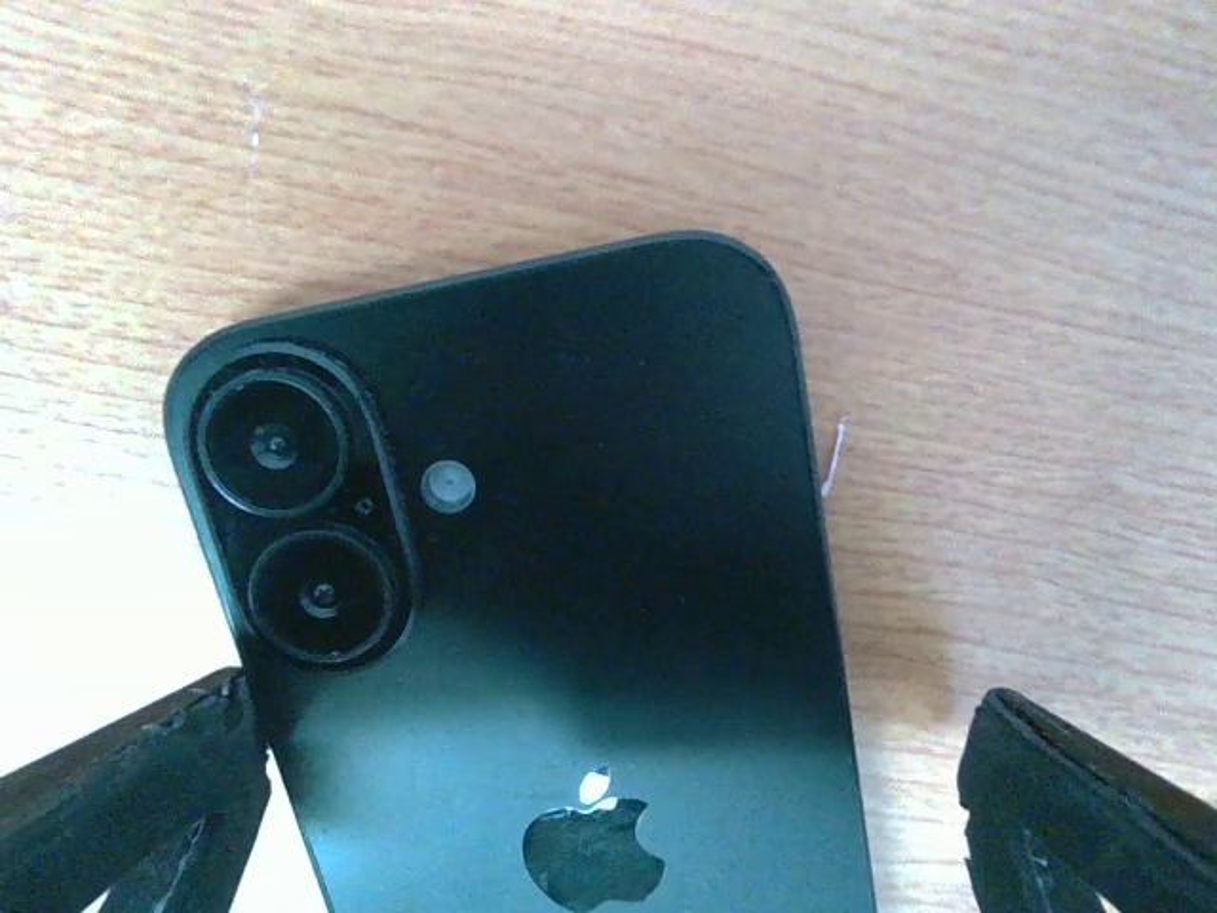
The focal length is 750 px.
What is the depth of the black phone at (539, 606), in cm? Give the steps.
Physical size ≈ 7.1 cm
Endpoints: (238, 651), (828, 564)
Apparent size = √((828 - 238)² + (651 - 564)²) = 596 px
Depth = focal length · physical size / apparent size = 750 · 7.1 / 596 = 8.9 cm
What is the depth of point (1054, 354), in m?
0.091
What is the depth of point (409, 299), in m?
0.080
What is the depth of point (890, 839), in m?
0.106
